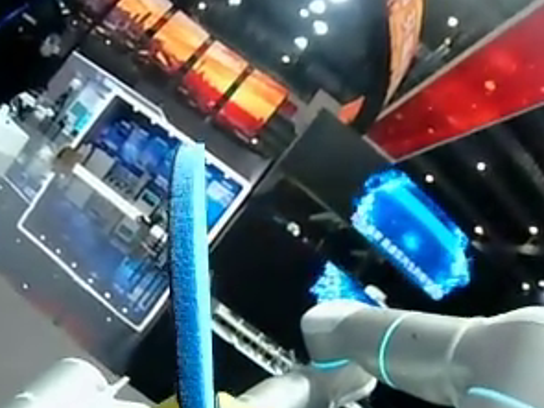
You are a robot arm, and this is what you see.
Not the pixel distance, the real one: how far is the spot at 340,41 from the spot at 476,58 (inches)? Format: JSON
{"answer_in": 80.2}
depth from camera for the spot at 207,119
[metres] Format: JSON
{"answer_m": 5.432}
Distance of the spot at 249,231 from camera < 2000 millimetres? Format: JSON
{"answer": false}
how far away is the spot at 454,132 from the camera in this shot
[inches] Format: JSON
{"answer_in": 167.5}
